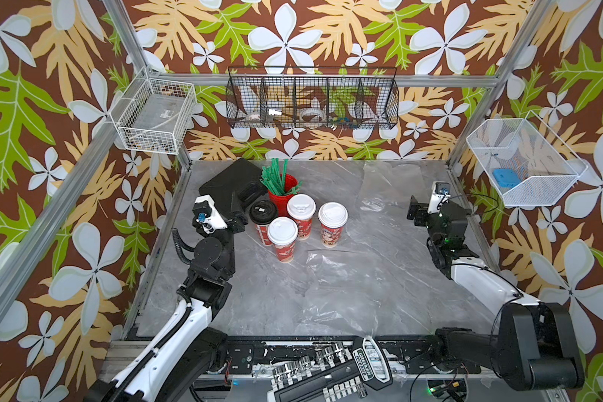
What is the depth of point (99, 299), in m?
0.73
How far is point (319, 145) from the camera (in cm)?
120.1
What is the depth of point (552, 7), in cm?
76.6
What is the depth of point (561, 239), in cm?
71.6
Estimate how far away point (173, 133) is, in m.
0.77
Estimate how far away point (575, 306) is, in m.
0.68
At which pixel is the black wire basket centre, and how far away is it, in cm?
(333, 96), 97.7 cm
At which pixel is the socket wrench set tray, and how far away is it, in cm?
(335, 373), 72.7 cm
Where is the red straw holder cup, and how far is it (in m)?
(290, 181), 0.988 m
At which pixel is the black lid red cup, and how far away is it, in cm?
(262, 212), 84.9 cm
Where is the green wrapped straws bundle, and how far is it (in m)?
(275, 181), 0.970 m
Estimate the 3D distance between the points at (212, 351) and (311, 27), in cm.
90.8
